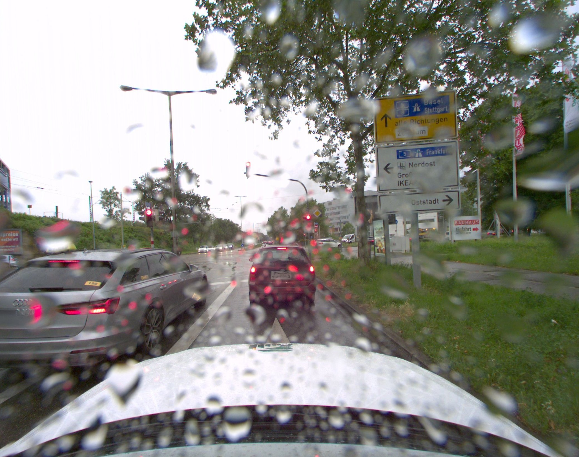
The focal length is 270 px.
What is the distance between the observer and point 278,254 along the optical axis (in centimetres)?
625

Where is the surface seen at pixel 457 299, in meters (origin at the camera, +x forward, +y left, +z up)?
(5.52, -3.28, -1.40)

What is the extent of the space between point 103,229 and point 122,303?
177ft

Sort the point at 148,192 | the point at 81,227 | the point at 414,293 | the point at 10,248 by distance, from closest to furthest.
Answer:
the point at 414,293 < the point at 10,248 < the point at 81,227 < the point at 148,192

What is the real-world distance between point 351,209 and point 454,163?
2.66 metres

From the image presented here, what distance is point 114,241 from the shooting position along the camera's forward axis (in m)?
42.4

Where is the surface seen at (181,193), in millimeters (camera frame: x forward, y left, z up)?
(64826, 26854, 8488)

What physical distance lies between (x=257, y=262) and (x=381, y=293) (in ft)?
10.1

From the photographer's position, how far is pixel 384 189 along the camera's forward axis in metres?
7.07

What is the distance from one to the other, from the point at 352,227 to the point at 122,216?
161 feet

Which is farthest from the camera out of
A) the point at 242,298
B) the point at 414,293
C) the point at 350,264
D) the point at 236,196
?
the point at 236,196

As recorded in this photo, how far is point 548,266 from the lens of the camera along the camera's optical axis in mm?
10377

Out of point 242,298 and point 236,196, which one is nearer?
point 242,298

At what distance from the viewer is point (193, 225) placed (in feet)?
191

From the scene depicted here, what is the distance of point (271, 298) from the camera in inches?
239

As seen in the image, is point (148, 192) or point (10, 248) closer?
point (10, 248)

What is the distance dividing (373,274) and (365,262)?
1375mm

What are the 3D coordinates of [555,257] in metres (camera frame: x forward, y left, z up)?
(11.57, -10.51, -1.17)

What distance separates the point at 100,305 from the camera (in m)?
2.76

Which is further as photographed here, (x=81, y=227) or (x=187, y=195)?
(x=187, y=195)

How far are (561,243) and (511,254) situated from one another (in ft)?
20.5

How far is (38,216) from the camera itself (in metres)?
34.8

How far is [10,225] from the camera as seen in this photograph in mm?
27602
